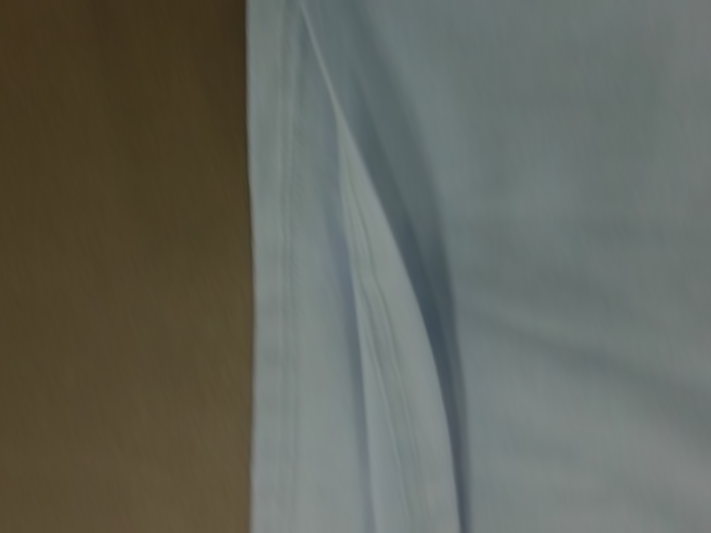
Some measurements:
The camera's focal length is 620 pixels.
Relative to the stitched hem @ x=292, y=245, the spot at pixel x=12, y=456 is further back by 5.1 centimeters.
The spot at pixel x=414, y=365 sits 21.9 centimeters from the camera.
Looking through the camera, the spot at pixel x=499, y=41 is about 17.8 centimeters away.
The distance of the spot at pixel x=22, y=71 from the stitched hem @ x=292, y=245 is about 10.4 centimeters.
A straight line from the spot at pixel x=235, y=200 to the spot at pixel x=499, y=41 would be 9.6 centimeters long.
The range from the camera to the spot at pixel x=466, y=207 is 19.6 centimeters.
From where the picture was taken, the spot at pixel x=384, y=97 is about 18.7 centimeters away.
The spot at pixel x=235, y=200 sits 20.5 centimeters from the camera.
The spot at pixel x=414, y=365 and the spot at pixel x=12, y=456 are 17.6 centimeters apart.
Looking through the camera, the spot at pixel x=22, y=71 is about 19.7 centimeters away.
